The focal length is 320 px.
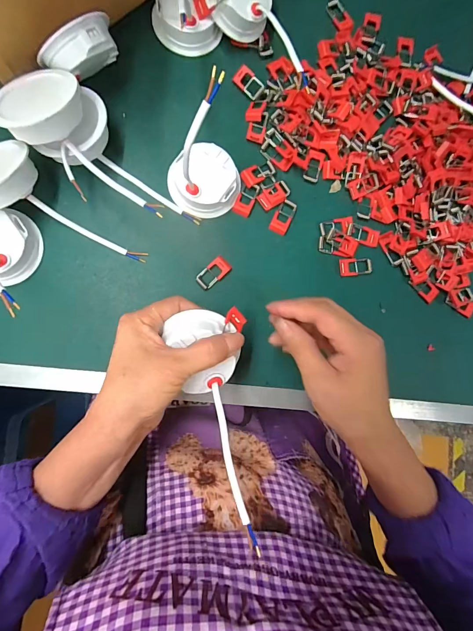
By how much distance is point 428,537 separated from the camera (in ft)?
0.81

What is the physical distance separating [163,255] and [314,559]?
0.29 metres

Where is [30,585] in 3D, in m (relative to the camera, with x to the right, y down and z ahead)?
(-0.144, 0.188, 0.226)

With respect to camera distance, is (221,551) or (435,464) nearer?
(221,551)

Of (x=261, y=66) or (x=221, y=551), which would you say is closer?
(x=221, y=551)

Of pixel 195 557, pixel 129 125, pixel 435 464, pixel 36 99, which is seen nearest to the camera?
pixel 195 557

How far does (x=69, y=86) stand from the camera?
0.26 meters

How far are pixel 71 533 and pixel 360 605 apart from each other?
0.20 m

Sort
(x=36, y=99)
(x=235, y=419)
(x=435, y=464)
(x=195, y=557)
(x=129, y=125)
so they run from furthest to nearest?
(x=435, y=464)
(x=235, y=419)
(x=129, y=125)
(x=36, y=99)
(x=195, y=557)

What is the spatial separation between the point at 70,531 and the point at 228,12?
459 mm

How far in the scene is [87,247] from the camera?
12.28 inches

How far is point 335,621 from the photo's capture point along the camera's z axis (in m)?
0.20

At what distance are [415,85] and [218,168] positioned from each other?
251mm

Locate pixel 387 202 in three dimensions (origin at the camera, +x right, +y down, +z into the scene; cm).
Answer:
(16.4, -12.2, 35.1)

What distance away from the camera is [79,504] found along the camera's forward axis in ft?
0.77

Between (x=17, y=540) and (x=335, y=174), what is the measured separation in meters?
0.41

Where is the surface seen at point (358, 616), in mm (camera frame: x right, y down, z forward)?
(76, 188, 202)

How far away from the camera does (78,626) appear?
6.93 inches

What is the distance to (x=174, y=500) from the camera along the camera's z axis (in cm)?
28.2

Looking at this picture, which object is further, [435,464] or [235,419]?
[435,464]

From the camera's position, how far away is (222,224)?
13.14 inches

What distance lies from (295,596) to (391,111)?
17.95 inches

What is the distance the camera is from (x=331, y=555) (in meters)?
0.25
